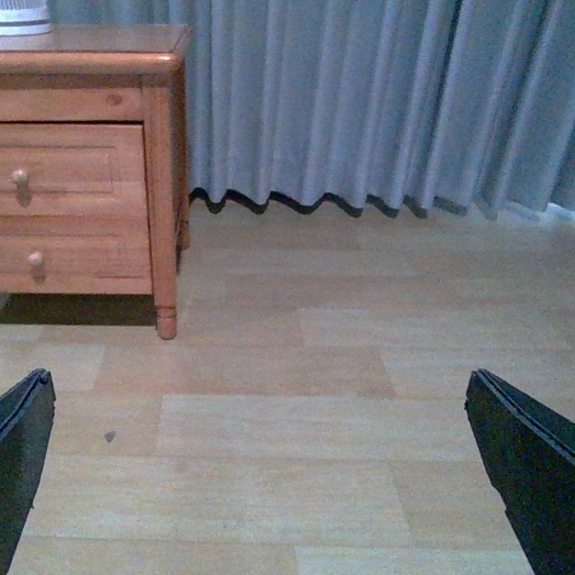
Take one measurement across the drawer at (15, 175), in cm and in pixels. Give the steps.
Physical span ≈ 14.0 cm
Opposite edges: (15, 215), (17, 125)
Span in pixels = sqrt((17 - 15)^2 + (215 - 125)^2) = 90 px
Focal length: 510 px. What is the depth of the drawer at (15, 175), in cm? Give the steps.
Distance = focal length * physical span / span in pixels = 510 * 14.0 / 90 = 79.3 cm
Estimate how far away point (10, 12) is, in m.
0.801
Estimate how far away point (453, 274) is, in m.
1.164
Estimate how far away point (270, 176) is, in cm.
122.7
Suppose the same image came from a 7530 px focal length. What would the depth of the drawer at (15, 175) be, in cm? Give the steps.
Distance = focal length * physical span / span in pixels = 7530 * 14.0 / 90 = 1171.3 cm
